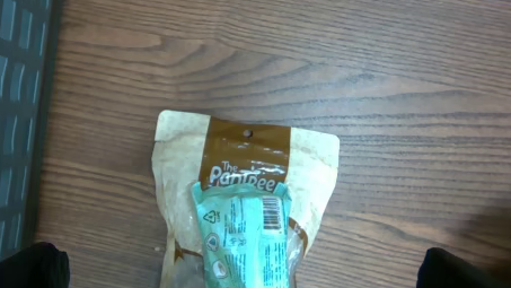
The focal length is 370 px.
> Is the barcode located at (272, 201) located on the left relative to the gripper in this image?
No
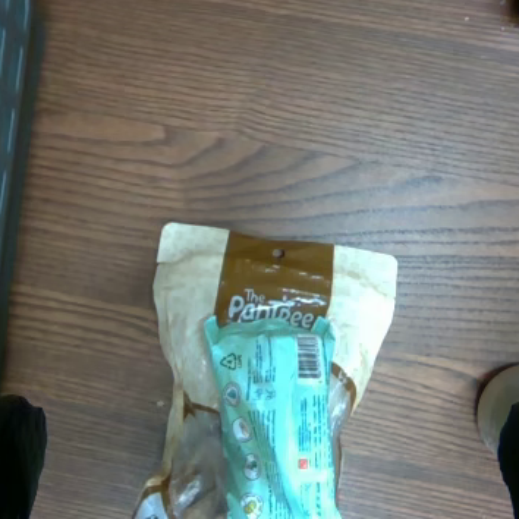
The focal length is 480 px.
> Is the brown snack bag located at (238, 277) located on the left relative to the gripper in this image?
Yes
